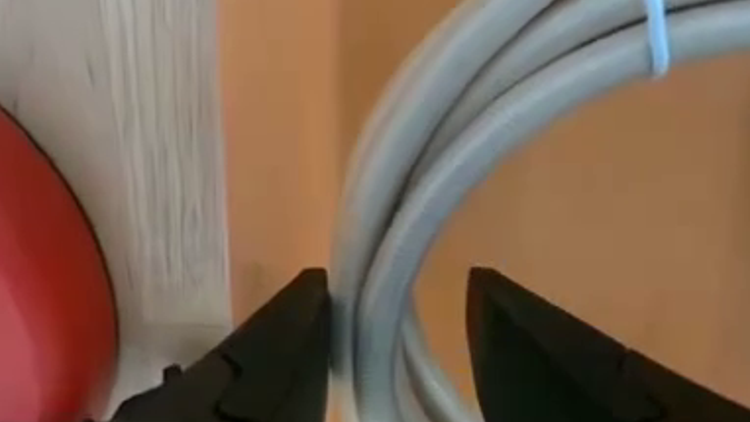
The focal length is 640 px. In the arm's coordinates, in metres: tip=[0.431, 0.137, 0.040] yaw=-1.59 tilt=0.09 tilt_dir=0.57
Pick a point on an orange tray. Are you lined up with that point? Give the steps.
Orange tray: at (291, 18)
Where the gripper would land: (393, 289)
Offset right in the picture ~ -0.022 m
Offset up in the picture ~ 0.045 m
Picture right, in the arm's axes = (cos(yaw), sin(yaw)) = (cos(-1.59), sin(-1.59)) = (-0.019, -1.000)
Picture up, in the arm's axes = (-sin(yaw), cos(yaw)) = (1.000, -0.019)
Move = offset right * picture right + offset up * picture up = -0.022 * (-0.019, -1.000) + 0.045 * (1.000, -0.019) = (0.045, 0.021) m
Target = tip + move = (0.431, 0.137) + (0.045, 0.021) = (0.476, 0.158) m
Length of the move = sqrt(0.045**2 + 0.021**2) = 0.050 m
Lined up (within 0.02 m)? 0.050 >= 0.02, so no
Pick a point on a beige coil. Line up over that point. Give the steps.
Beige coil: at (527, 34)
Where the gripper would land: (393, 289)
Offset right in the picture ~ 0.016 m
Offset up in the picture ~ 0.043 m
Picture right, in the arm's axes = (cos(yaw), sin(yaw)) = (cos(-1.59), sin(-1.59)) = (-0.019, -1.000)
Picture up, in the arm's axes = (-sin(yaw), cos(yaw)) = (1.000, -0.019)
Move = offset right * picture right + offset up * picture up = 0.016 * (-0.019, -1.000) + 0.043 * (1.000, -0.019) = (0.043, -0.017) m
Target = tip + move = (0.431, 0.137) + (0.043, -0.017) = (0.474, 0.120) m
Length of the move = sqrt(0.043**2 + (-0.017)**2) = 0.046 m
Lined up before moving (within 0.02 m)? 0.046 >= 0.02, so no
